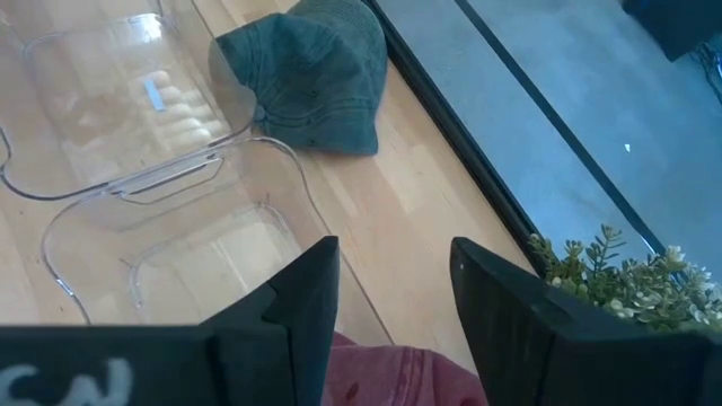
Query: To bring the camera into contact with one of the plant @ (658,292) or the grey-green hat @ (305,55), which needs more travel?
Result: the grey-green hat
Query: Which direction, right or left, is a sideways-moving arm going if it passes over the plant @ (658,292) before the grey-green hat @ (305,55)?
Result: left
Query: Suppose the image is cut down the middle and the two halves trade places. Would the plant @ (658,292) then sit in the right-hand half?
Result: no
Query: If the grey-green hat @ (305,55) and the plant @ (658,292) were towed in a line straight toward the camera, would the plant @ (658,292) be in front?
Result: yes
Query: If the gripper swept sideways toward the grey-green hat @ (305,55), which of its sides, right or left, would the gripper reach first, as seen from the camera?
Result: right
